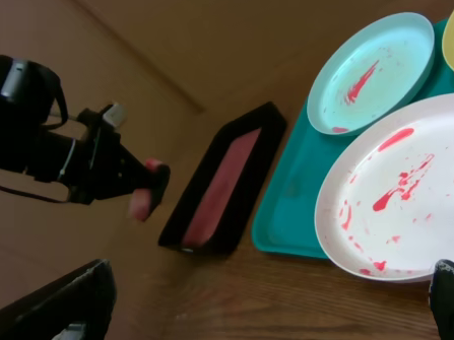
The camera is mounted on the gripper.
### My fingers vs the white plate seen at 449,156: how far apart, left to right in meters?
Maybe 0.148 m right.

### Tell me the distance from the viewpoint to the white plate seen at 449,156. Measure in meters.
The white plate seen at 449,156 sits about 0.274 m away.

